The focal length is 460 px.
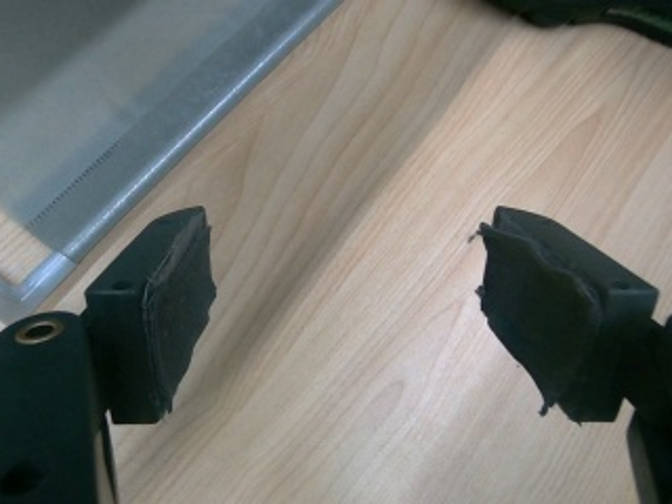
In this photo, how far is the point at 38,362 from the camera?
64 mm

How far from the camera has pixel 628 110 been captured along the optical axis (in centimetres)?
26.8

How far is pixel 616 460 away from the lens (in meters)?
0.21

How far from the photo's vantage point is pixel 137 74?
0.749ft

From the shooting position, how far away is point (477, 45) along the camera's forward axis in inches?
10.51

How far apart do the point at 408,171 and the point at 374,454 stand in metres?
0.14

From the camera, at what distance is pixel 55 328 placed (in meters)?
0.07

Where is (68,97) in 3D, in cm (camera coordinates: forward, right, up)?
(21.9, -13.2, 7.6)

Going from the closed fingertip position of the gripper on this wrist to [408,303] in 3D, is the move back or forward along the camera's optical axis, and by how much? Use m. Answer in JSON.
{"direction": "forward", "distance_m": 0.104}

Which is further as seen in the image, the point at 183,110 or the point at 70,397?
the point at 183,110

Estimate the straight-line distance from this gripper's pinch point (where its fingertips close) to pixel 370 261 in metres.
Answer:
0.11

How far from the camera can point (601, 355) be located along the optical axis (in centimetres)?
7.7

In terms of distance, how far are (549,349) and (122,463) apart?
0.556ft

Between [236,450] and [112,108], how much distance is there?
0.17 m

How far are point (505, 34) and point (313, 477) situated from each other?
262 millimetres

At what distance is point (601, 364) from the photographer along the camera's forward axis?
0.08 m

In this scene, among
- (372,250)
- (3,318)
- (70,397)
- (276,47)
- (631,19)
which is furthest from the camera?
(631,19)

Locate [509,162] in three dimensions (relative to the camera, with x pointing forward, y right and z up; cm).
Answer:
(24.6, 9.2, 4.8)

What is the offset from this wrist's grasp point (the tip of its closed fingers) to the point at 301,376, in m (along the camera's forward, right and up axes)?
(0.087, -0.021, -0.053)

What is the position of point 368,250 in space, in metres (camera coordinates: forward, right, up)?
(0.220, 0.015, 0.001)

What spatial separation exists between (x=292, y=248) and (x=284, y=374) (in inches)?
2.27

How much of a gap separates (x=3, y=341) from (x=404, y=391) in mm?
165

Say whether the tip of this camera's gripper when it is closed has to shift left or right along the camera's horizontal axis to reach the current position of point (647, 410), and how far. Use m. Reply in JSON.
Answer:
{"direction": "right", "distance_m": 0.042}

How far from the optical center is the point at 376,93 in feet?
0.81

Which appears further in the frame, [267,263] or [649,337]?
[267,263]

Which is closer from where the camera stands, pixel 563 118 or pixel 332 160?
pixel 332 160

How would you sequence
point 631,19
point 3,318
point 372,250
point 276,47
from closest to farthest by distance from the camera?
point 3,318, point 372,250, point 276,47, point 631,19
